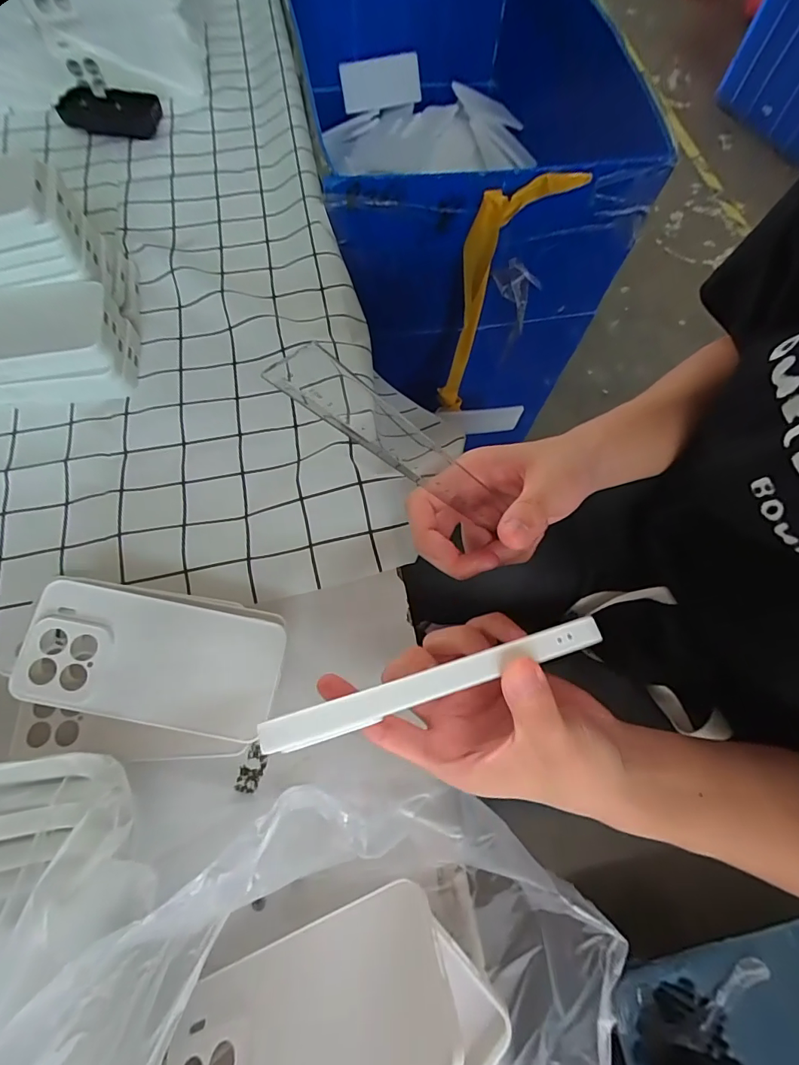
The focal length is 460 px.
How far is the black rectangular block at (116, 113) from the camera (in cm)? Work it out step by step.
Opposite edges: (55, 105), (162, 118)
Physical size ≈ 12.8 cm
Apparent size = √((162 - 55)² + (118 - 105)²) = 108 px
Depth = focal length × physical size / apparent size = 460 × 12.8 / 108 = 54.5 cm
